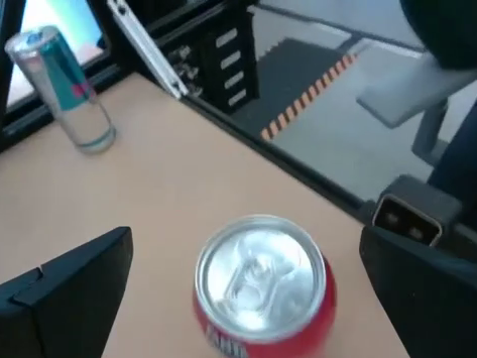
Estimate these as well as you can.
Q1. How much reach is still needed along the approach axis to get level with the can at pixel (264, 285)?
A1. The approach-axis offset between the TCP and the can at pixel (264, 285) is 0.4 inches.

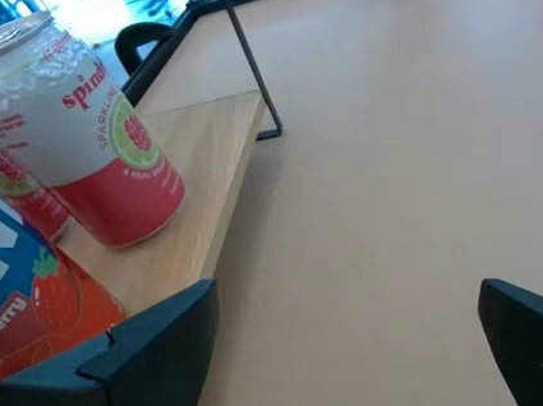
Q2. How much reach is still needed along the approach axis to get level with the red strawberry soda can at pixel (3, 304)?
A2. The approach-axis offset between the TCP and the red strawberry soda can at pixel (3, 304) is 1.3 inches.

